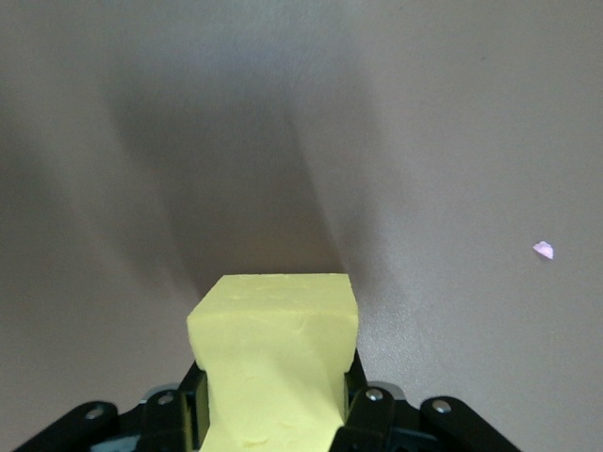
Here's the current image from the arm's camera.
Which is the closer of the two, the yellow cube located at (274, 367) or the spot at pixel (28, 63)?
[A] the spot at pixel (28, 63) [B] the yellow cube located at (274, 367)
B
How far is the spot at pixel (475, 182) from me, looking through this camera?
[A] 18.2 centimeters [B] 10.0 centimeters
A
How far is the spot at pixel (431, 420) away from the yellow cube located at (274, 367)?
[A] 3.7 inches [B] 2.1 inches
B
